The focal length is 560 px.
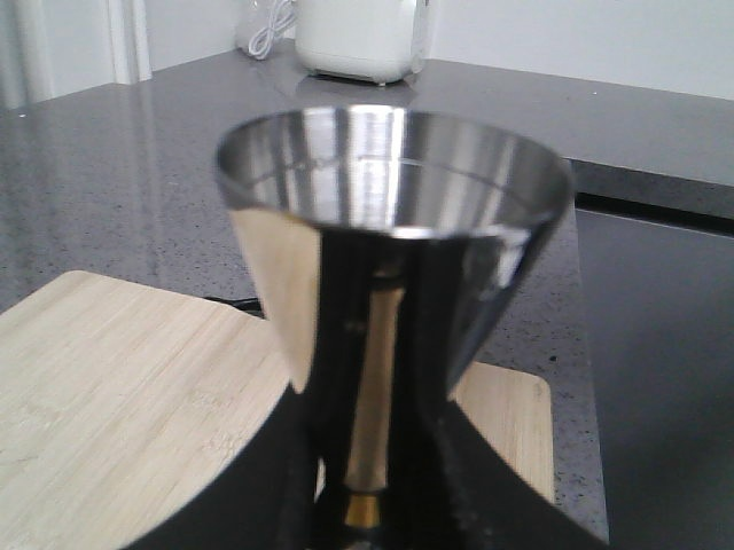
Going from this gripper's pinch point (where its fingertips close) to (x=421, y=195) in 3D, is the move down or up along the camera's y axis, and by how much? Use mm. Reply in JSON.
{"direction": "up", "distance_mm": 44}

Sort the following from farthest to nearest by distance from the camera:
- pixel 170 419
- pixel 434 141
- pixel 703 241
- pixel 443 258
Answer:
pixel 703 241
pixel 170 419
pixel 434 141
pixel 443 258

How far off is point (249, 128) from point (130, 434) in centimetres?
18.8

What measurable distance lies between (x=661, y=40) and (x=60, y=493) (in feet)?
3.925

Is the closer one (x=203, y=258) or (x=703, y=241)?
(x=203, y=258)

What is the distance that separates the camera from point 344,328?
0.067 metres

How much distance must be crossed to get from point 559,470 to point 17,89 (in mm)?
705

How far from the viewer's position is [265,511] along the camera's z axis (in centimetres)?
6.4

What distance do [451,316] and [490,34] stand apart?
1206 mm

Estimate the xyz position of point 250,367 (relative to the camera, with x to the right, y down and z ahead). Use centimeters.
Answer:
(-5.7, 5.6, 27.4)

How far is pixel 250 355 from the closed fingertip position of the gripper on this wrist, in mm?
176

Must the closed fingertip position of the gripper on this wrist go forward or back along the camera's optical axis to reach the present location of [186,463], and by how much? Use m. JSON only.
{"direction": "forward", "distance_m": 0.106}

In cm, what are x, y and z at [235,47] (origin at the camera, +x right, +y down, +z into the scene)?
(-25.3, -39.2, 108.9)

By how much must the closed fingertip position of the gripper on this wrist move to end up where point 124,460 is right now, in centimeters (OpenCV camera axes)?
(-9.4, 4.8, 10.5)

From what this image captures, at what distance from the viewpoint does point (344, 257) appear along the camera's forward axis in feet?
0.199

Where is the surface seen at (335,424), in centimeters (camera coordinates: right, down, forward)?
(-0.5, 2.4, 7.9)

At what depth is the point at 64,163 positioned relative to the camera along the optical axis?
528 millimetres

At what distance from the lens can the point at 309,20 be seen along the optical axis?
90.0 centimetres

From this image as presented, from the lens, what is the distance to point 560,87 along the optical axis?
1.058 metres

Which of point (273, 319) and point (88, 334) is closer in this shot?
point (273, 319)

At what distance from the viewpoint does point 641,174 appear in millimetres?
662

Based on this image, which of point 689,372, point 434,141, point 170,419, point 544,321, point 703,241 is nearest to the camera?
point 434,141

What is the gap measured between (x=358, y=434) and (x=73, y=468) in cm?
18.4

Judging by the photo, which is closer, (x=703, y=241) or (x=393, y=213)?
(x=393, y=213)

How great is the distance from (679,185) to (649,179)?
3.2cm

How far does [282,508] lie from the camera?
6.6 cm

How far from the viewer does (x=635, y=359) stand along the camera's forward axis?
2.421 feet
